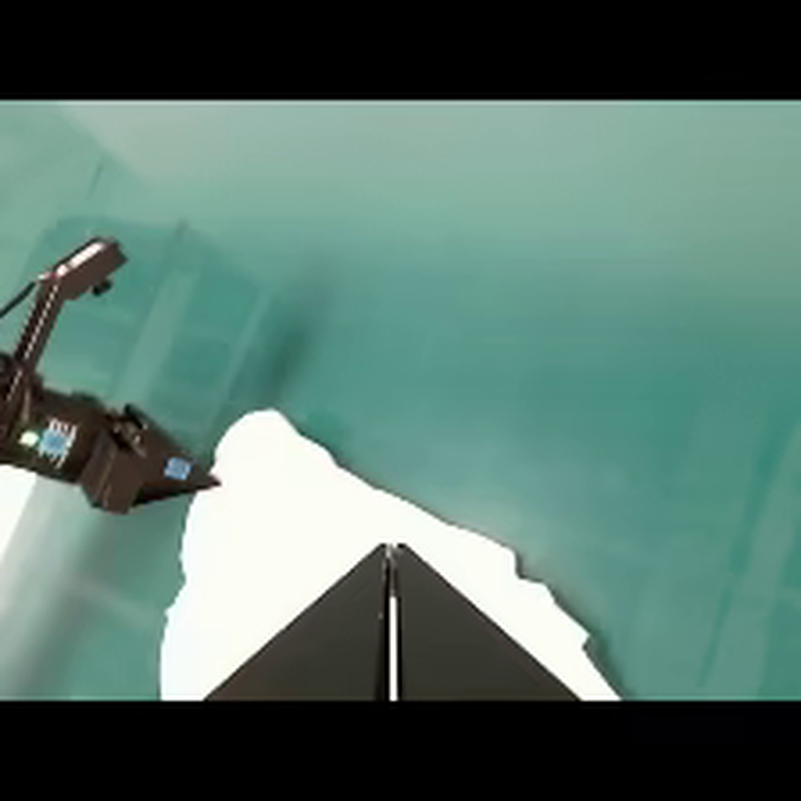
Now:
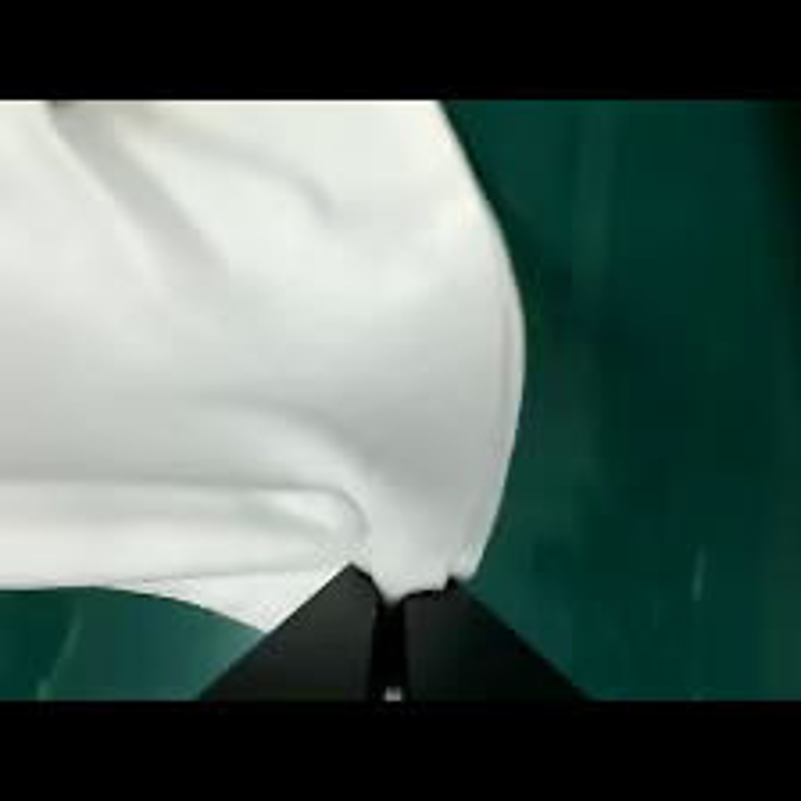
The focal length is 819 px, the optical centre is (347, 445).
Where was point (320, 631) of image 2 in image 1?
on the gripper
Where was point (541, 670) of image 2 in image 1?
on the gripper
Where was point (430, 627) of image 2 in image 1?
on the gripper
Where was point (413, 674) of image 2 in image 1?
on the gripper
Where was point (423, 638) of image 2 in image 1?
on the gripper
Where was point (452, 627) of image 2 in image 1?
on the gripper
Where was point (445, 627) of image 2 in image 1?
on the gripper
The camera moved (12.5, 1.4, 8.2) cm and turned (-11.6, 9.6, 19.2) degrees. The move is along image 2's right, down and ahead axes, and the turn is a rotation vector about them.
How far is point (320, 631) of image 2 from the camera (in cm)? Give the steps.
In image 1: it moves with the camera, so can't triangulate
Depth by eye ~ 12.4 cm
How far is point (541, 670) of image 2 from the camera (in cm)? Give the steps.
In image 1: it moves with the camera, so can't triangulate
Depth by eye ~ 11.1 cm
